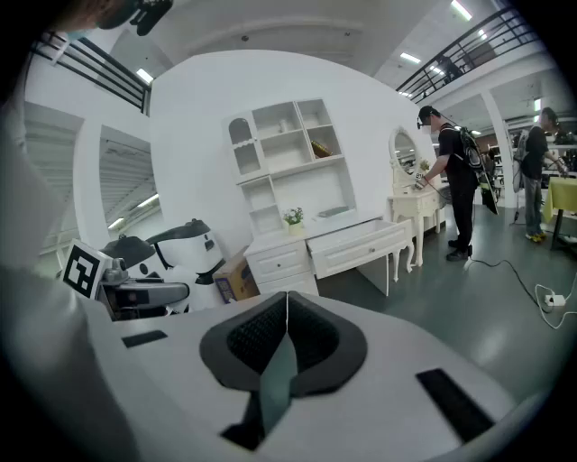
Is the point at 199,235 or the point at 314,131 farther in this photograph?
the point at 314,131

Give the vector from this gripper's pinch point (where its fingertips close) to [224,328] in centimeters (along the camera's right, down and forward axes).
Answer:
(-2.6, -0.2, -5.0)

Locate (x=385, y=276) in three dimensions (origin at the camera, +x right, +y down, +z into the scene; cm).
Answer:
(84.3, 42.3, 101.4)

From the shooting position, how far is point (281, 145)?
128.1 centimetres

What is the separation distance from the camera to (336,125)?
127.9cm

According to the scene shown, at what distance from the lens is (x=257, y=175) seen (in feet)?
3.554

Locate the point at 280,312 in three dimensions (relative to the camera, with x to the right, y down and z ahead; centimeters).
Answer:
(-0.6, 6.5, 9.6)

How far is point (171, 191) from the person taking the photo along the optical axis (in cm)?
129.6

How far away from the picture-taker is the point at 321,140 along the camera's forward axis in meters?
1.272

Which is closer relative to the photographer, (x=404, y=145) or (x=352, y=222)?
(x=352, y=222)

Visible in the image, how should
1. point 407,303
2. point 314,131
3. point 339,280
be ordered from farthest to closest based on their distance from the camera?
point 339,280 > point 314,131 > point 407,303

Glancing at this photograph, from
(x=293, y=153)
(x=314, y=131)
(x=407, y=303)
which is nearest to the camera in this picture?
(x=407, y=303)

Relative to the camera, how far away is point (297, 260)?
86.3cm

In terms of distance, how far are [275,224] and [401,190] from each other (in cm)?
153.5

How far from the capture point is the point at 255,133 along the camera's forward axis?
40.11 inches

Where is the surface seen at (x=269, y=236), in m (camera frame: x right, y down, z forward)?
(-0.162, 0.070, 1.097)

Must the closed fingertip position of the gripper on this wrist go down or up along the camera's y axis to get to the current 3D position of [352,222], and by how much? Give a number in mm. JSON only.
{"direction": "up", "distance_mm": 92}

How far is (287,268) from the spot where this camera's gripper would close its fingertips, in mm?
790

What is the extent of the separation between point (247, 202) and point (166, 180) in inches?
45.79

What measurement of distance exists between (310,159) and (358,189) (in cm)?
68.4

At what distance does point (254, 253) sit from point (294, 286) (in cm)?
35.7

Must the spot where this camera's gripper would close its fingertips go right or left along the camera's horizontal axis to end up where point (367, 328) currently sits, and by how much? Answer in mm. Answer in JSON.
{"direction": "right", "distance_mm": 48}

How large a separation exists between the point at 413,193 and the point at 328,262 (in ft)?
4.697

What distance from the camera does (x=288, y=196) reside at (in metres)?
1.374

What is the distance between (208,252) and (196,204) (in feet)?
2.222

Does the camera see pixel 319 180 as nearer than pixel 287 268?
No

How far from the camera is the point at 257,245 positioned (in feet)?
3.063
